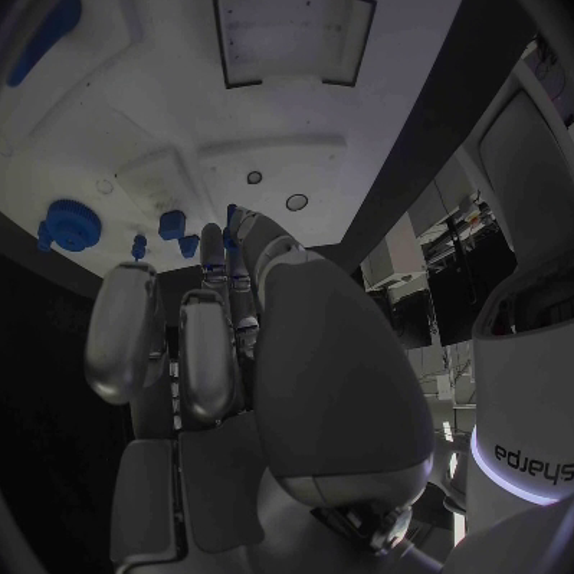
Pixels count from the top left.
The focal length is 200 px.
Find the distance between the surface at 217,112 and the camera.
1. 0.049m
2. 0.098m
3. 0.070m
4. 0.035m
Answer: 2. 0.098m
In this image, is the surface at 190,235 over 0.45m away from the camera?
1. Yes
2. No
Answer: 2. No
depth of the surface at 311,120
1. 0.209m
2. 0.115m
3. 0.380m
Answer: 2. 0.115m
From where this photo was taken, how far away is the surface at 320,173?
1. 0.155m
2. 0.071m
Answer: 1. 0.155m
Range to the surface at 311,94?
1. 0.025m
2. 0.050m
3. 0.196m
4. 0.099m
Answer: 4. 0.099m
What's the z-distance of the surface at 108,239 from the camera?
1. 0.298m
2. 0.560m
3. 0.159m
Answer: 3. 0.159m
